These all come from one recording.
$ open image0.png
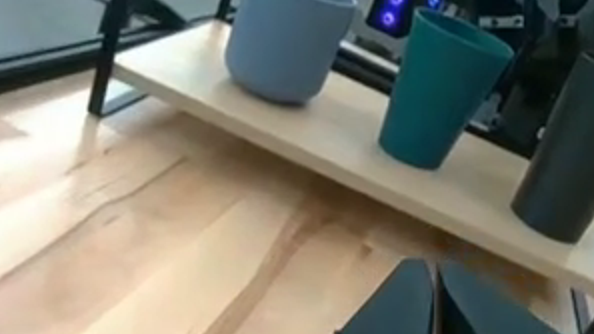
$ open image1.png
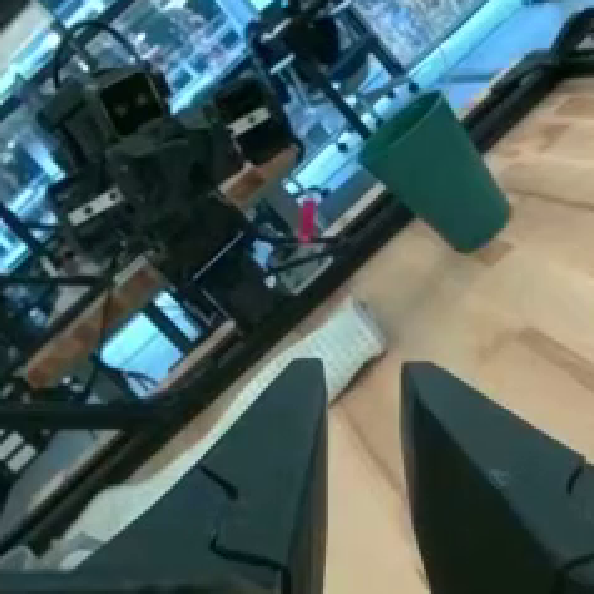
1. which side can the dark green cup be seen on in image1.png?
right
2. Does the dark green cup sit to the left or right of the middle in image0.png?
right
